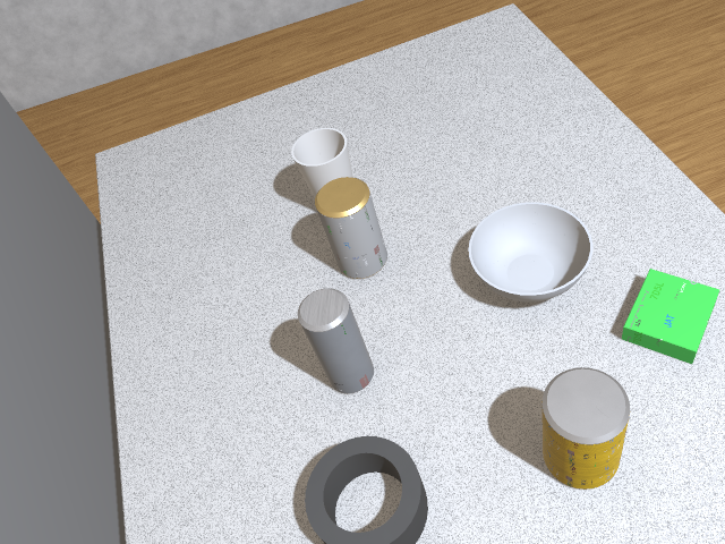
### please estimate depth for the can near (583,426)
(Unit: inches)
About 22.0 in

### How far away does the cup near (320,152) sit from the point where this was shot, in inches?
About 36.0 in

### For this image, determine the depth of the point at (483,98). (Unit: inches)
About 40.7 in

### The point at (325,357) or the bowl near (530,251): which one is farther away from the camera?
The bowl near (530,251)

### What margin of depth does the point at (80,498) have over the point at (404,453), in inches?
About 6.1 in

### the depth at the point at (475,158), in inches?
About 37.5 in

